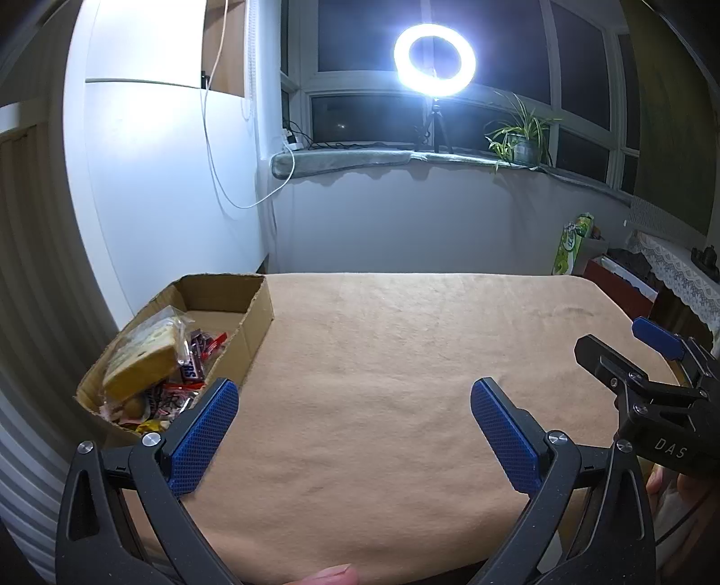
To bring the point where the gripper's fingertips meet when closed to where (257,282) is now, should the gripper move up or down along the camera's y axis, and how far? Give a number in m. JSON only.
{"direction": "up", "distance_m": 0.059}

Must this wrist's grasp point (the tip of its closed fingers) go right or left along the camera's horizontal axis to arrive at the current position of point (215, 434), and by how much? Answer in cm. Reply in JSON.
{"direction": "left", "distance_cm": 5.1}

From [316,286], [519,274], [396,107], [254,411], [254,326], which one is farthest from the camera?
[396,107]

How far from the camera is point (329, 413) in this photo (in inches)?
9.98

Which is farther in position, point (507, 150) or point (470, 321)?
point (507, 150)

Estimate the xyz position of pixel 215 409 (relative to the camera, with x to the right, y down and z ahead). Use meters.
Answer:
(-0.051, 0.040, 0.088)

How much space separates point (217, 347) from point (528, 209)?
101.3cm

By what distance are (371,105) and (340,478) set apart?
5.394ft

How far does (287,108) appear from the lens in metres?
1.174

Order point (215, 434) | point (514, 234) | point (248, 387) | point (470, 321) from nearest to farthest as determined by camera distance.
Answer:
point (215, 434)
point (248, 387)
point (470, 321)
point (514, 234)

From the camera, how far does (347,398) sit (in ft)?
0.884

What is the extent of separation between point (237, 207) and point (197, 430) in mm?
692

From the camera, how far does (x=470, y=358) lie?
312 millimetres

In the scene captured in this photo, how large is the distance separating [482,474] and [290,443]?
0.570 ft

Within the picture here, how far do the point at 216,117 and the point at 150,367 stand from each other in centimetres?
54.8

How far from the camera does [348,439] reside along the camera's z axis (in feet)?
0.751

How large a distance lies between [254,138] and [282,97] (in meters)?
0.647

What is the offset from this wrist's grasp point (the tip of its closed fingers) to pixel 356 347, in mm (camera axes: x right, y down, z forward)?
(2, 23, 205)

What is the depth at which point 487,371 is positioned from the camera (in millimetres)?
290

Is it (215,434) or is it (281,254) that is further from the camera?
(281,254)

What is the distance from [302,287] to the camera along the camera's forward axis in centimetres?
45.5

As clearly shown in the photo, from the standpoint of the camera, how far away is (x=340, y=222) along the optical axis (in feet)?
2.818

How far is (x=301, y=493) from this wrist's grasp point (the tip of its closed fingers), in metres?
0.140

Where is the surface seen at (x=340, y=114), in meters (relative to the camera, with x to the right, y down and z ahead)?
(-0.079, -1.044, 1.308)

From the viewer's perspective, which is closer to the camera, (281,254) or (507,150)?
(507,150)

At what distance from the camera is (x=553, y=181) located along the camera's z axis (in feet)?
2.440

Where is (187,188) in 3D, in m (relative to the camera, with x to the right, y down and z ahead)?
(-0.310, -0.207, 0.416)
